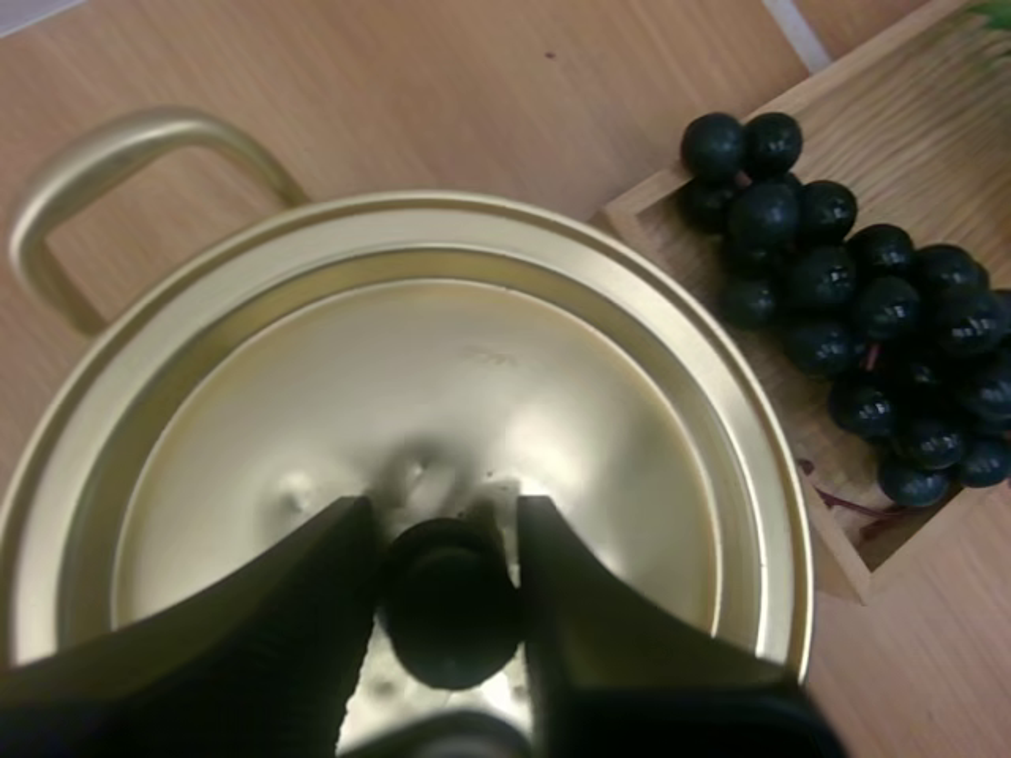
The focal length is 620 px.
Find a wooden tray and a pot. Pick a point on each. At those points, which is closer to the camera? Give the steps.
Wooden tray: at (907, 119), depth: about 24.8 cm
Pot: at (353, 299), depth: about 13.8 cm
Depths: 13.8 < 24.8
Closer to the camera: pot
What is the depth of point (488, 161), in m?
0.219
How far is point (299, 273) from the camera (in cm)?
13.1
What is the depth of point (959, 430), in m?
0.192
